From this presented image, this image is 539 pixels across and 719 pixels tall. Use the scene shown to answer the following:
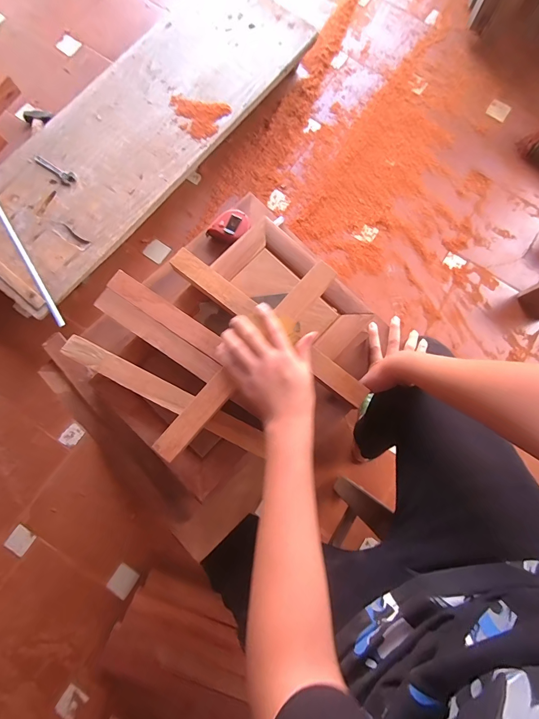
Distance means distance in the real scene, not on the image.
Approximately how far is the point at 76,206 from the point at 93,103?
1.153 ft

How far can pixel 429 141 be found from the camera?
119.6 centimetres

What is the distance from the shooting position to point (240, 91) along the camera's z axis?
1.09 m

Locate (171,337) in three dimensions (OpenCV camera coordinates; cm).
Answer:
(-13.8, -3.2, 49.3)

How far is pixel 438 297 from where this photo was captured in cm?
112.6

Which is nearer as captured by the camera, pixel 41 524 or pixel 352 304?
pixel 352 304

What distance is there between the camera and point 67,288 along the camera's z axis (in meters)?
1.00

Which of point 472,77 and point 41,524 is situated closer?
point 41,524

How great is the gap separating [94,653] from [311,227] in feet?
4.53

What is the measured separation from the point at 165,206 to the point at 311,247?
1.674 ft

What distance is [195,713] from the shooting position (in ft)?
2.95

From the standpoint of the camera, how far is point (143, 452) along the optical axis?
548 mm

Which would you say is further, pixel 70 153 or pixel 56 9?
pixel 56 9

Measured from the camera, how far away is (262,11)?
3.730 feet

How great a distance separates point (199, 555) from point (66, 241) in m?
0.93

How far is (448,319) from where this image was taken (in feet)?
3.66

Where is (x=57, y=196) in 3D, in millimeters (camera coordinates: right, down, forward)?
(-630, -485, 1038)

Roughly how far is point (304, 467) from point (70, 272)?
0.94m

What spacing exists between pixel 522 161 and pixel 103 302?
1470 mm

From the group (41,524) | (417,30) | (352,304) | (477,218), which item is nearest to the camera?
(352,304)

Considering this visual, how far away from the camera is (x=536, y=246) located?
118.8 cm

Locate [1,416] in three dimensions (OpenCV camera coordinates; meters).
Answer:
(-0.804, 0.169, 1.062)

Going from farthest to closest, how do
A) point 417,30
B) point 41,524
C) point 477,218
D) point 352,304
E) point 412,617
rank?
1. point 417,30
2. point 477,218
3. point 41,524
4. point 352,304
5. point 412,617
